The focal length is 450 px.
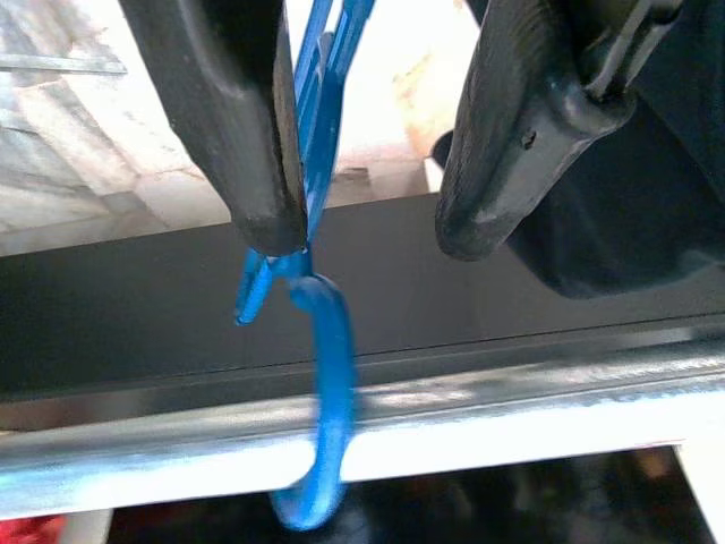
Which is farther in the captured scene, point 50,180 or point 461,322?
point 50,180

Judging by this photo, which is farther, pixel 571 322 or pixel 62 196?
pixel 62 196

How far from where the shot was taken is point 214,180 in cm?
7.1

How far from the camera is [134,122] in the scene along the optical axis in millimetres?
933

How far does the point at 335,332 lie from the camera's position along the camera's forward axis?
0.250ft

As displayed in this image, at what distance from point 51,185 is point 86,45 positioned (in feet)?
1.30

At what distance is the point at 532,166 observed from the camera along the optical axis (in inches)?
2.58

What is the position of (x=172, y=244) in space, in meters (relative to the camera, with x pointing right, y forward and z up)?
(-0.367, 0.866, 0.073)

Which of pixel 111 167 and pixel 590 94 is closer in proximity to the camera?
pixel 590 94

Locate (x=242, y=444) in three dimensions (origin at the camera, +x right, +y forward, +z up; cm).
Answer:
(-2.8, 10.3, -3.7)

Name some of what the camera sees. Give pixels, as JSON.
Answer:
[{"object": "hook", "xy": [323, 397]}]

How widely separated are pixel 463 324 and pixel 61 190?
999 millimetres

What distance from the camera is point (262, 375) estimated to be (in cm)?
65.9

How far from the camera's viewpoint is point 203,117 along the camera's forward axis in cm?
6.0

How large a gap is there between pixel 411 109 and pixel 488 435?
36.94 inches

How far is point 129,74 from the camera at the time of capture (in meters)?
0.85

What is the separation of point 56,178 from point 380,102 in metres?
0.77

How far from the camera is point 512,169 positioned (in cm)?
6.7
